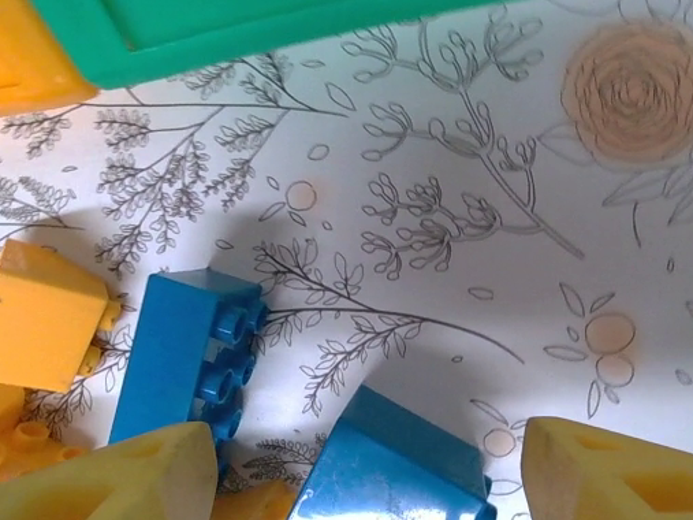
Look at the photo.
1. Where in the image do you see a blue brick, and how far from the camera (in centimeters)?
[392, 487], 12.3 cm
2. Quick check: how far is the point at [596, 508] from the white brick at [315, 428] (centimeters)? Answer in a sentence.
I'd need a view that shows the white brick, and this one doesn't.
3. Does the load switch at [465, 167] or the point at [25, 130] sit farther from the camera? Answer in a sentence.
This photo doesn't show any load switch.
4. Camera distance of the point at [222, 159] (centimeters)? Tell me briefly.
16.2 cm from the camera.
